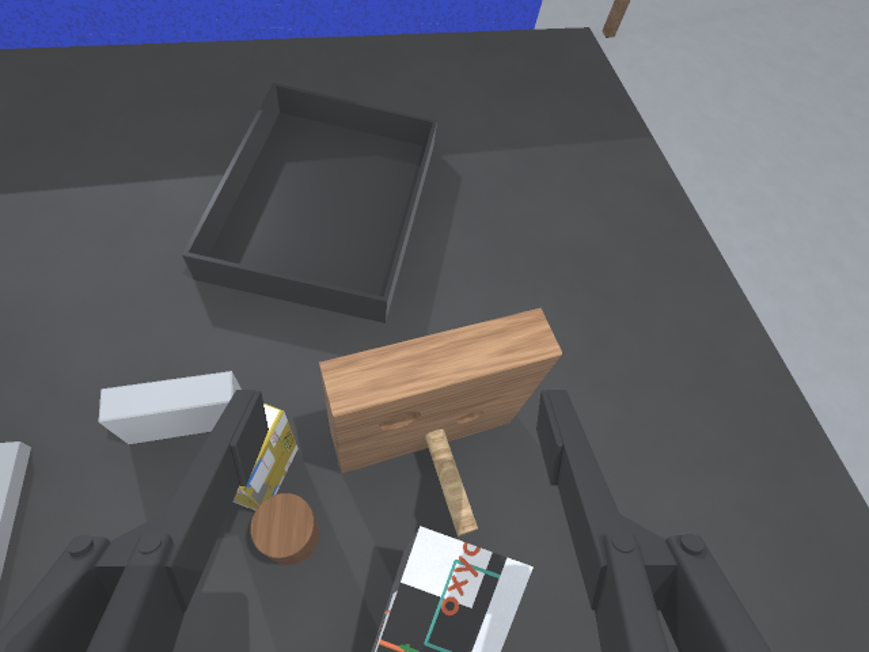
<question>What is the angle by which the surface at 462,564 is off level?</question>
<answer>roughly 37°</answer>
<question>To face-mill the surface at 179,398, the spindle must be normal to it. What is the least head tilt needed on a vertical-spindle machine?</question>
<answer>roughly 0°</answer>
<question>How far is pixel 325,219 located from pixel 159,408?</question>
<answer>roughly 168 mm</answer>
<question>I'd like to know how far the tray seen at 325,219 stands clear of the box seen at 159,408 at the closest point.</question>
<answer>roughly 67 mm</answer>
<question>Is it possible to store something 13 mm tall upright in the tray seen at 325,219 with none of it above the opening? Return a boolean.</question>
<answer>true</answer>
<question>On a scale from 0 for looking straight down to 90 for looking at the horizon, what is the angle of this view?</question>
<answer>roughly 29°</answer>
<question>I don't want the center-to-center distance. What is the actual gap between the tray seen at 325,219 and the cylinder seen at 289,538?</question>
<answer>roughly 118 mm</answer>
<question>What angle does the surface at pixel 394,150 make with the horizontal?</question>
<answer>roughly 0°</answer>
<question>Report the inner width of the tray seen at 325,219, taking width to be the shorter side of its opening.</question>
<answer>roughly 117 mm</answer>
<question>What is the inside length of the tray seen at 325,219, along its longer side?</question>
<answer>roughly 154 mm</answer>
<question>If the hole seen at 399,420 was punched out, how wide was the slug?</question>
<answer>roughly 20 mm</answer>
